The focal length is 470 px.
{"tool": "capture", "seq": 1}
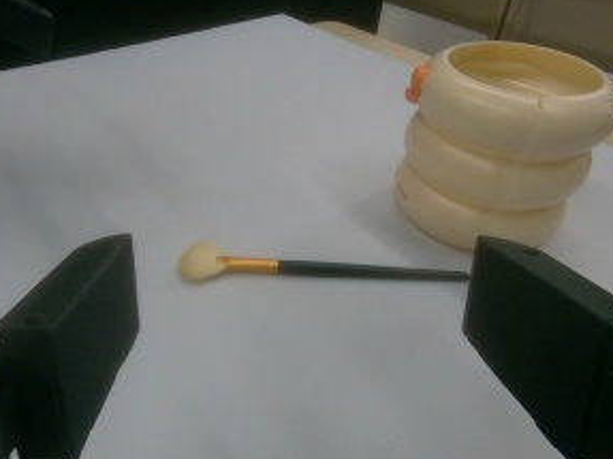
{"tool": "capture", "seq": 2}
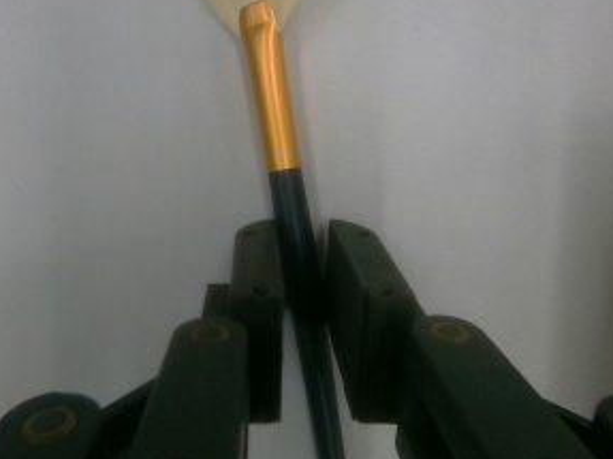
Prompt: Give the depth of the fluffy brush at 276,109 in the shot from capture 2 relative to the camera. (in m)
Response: 0.099

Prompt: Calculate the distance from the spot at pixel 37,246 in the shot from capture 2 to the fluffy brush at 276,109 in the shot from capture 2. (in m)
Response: 0.064

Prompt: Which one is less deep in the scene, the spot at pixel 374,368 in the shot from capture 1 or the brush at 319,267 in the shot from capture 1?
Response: spot at pixel 374,368 in the shot from capture 1

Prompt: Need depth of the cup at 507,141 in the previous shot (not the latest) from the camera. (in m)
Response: 0.238

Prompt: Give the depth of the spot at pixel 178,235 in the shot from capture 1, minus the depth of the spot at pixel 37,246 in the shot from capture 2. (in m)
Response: 0.182

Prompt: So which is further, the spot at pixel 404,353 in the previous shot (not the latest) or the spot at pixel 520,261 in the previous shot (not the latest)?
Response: spot at pixel 404,353 in the previous shot (not the latest)

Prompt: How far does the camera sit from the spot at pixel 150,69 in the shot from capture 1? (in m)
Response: 0.477

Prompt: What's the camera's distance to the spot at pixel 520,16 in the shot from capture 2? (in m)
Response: 0.105

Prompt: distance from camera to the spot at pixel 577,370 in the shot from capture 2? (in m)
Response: 0.116

